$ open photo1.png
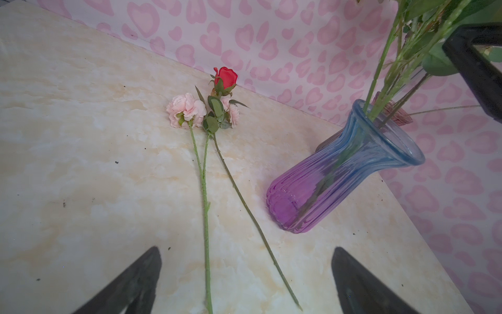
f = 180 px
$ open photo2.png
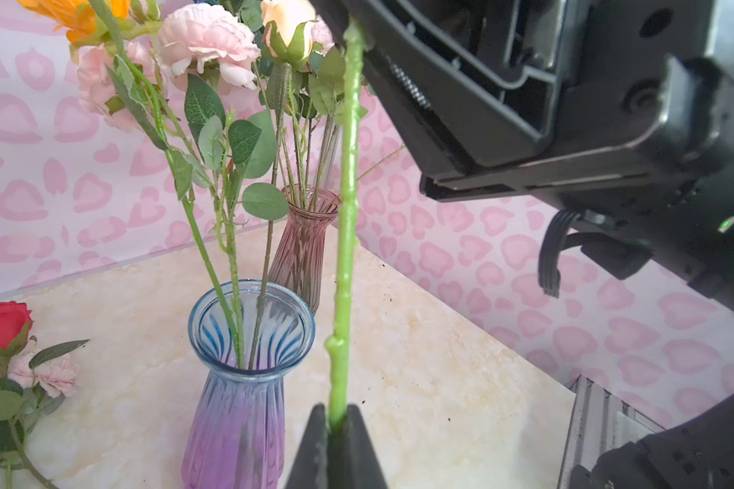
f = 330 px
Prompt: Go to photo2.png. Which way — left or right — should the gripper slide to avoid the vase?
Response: right

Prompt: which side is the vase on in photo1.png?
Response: right

